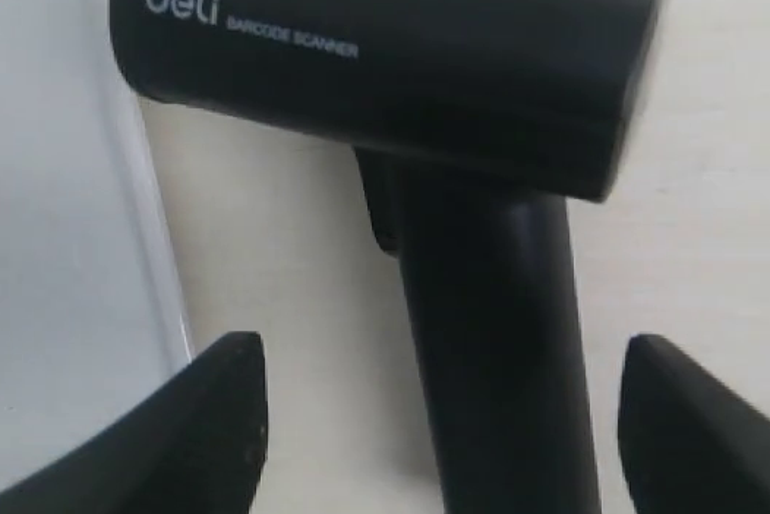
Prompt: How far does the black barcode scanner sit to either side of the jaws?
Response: 4 mm right.

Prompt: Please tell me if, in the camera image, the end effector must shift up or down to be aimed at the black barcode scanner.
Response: Up.

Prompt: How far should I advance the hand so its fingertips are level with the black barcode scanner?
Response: 14 mm.

